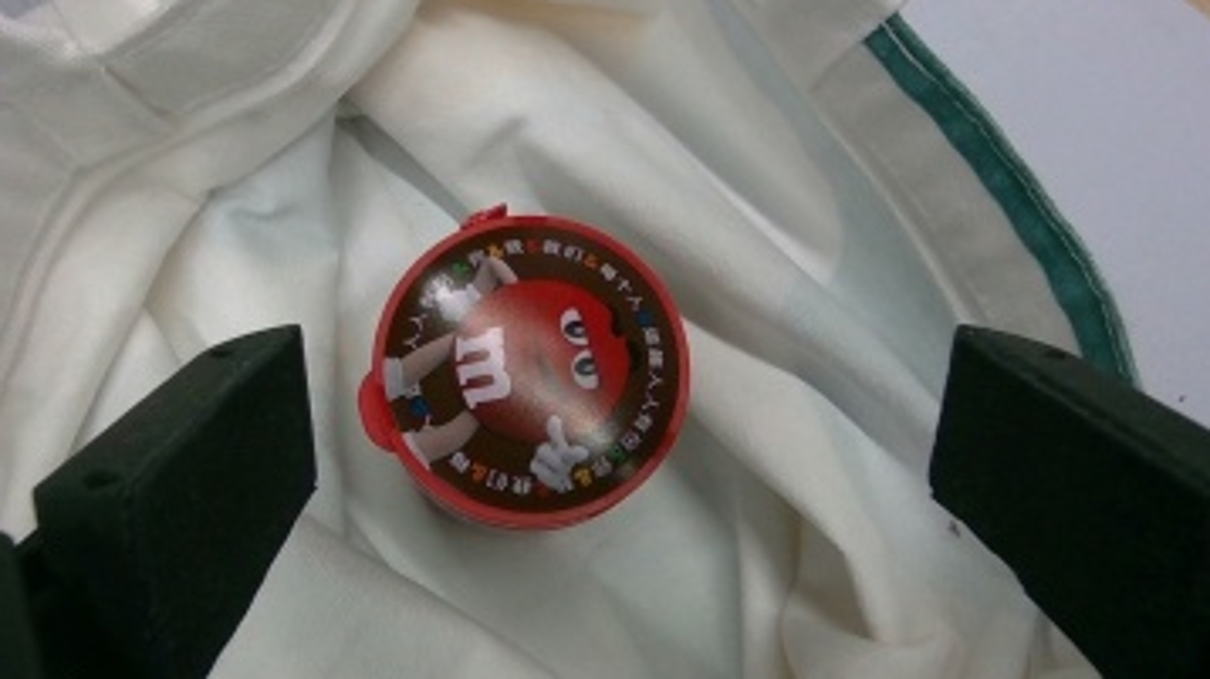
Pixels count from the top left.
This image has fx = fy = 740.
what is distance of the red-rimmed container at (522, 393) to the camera Roughly 14.2 centimetres.
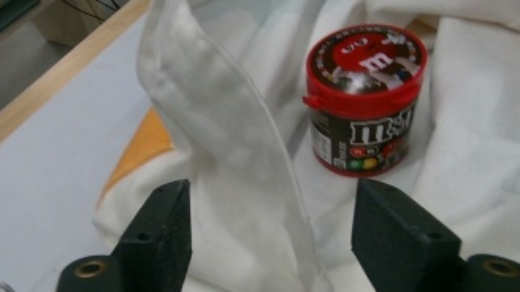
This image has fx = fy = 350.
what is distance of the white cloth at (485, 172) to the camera Roughly 16.1 centimetres.
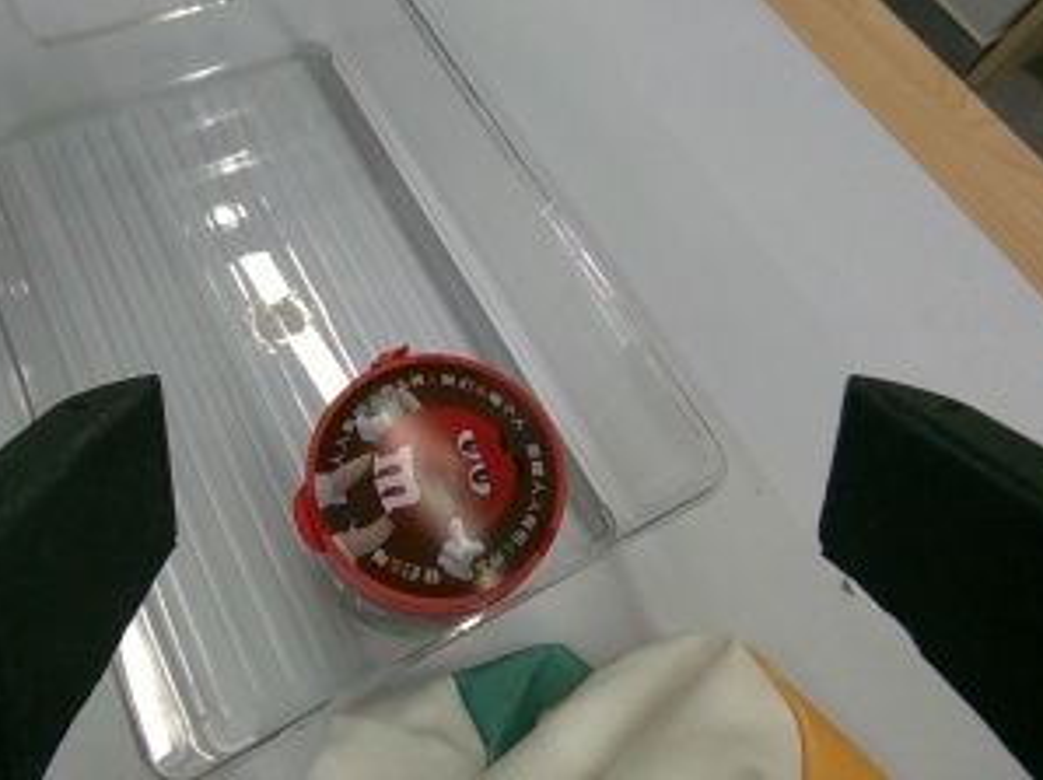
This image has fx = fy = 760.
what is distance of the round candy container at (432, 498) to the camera Roughly 18.0 centimetres.
